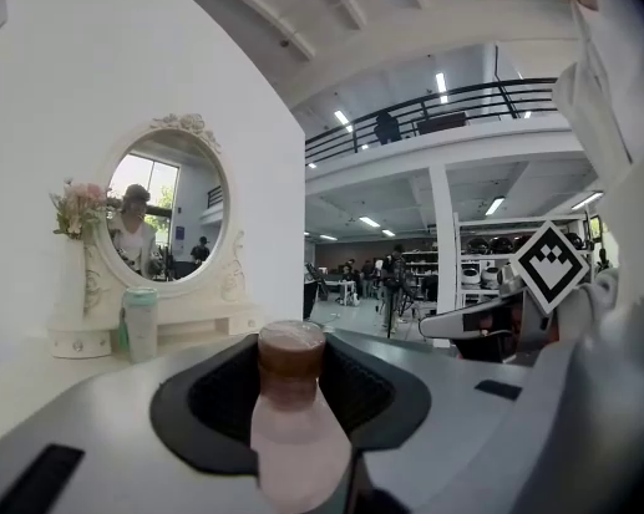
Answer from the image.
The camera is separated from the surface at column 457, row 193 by 3304 mm.
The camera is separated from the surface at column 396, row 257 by 2844 mm.
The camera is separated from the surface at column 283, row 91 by 3831 mm.
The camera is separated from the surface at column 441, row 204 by 2205 mm.
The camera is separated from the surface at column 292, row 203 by 1108 mm.
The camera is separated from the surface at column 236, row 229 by 731 mm.
